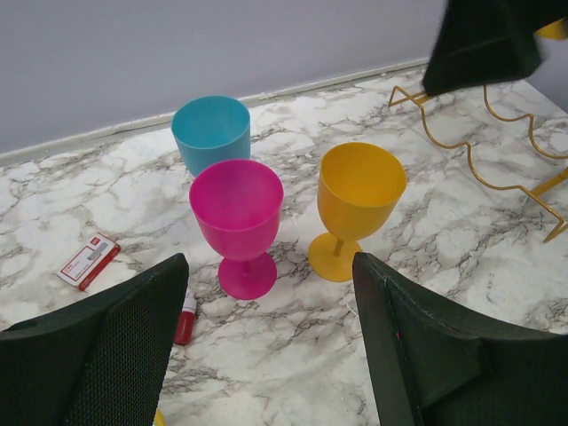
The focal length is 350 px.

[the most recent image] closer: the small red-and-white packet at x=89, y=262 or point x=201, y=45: the small red-and-white packet at x=89, y=262
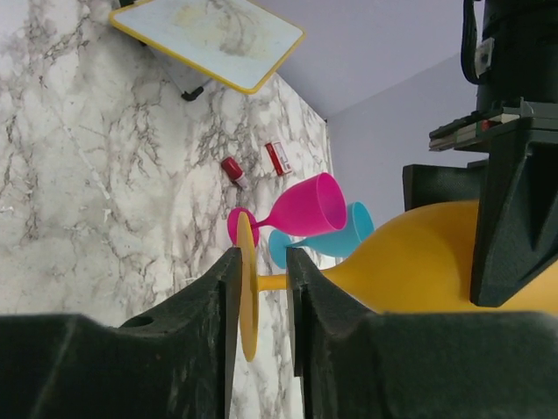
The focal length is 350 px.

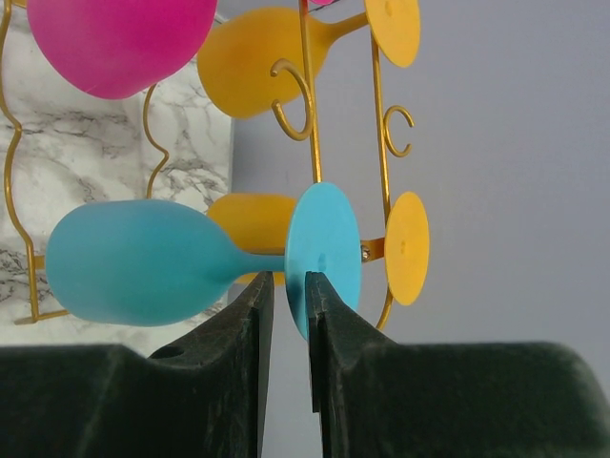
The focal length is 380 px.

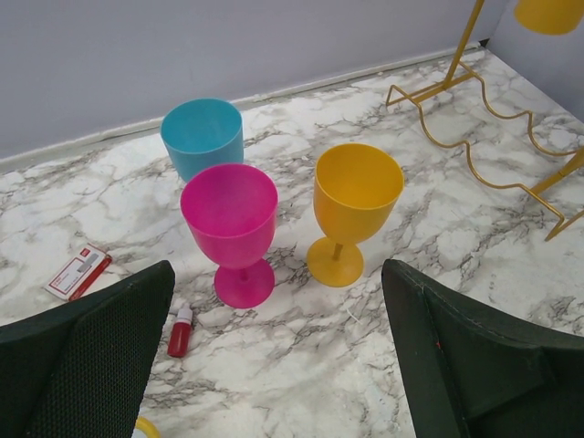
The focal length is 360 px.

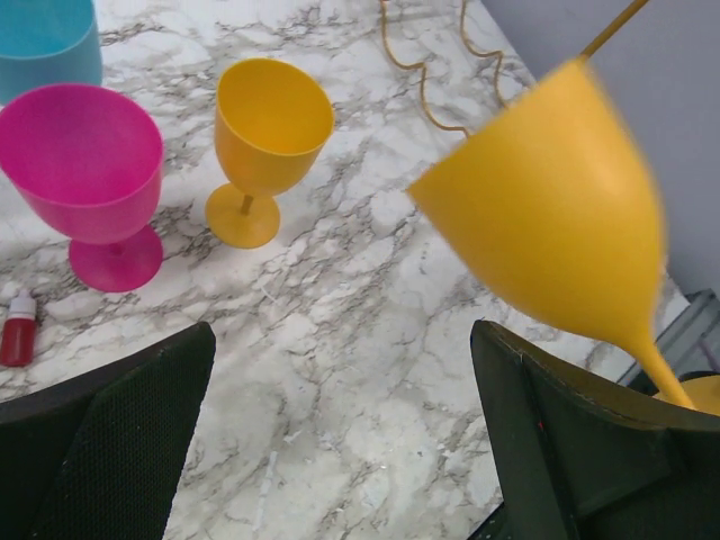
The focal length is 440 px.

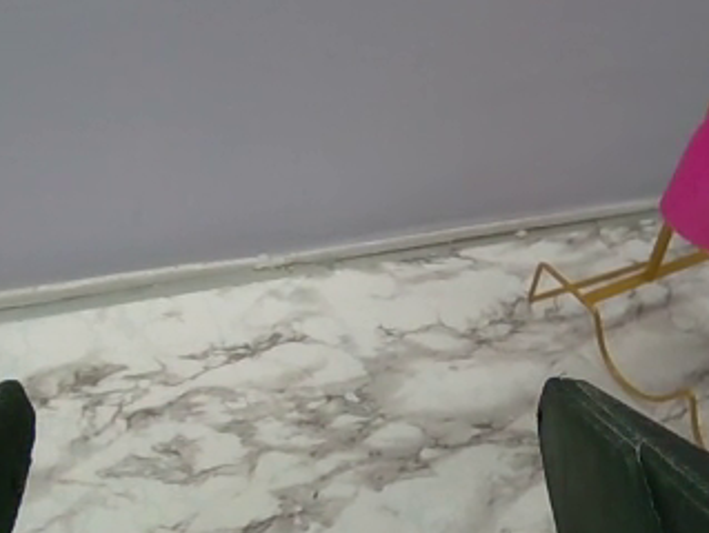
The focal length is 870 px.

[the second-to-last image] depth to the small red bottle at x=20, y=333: 0.33 metres
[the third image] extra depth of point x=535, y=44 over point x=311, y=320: 0.32 metres
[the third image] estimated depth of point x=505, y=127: 0.42 metres
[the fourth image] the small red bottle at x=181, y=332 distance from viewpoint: 0.39 metres
